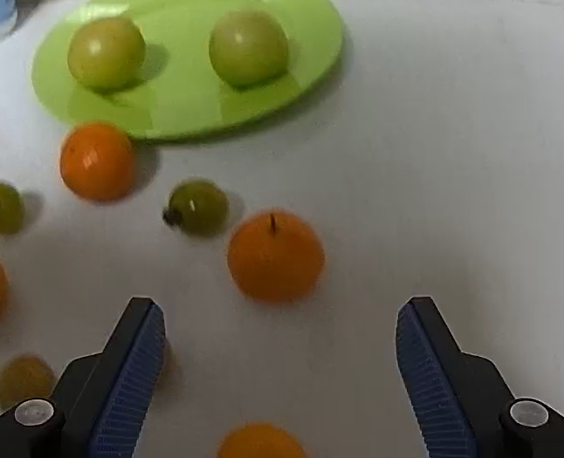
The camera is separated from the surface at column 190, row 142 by 30.9 cm.
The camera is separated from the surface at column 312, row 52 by 33.6 cm.
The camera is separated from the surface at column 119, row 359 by 9.5 cm.
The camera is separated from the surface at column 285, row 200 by 27.9 cm.
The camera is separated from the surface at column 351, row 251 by 25.7 cm.
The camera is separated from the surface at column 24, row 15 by 43.2 cm.
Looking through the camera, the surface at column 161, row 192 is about 28.5 cm away.
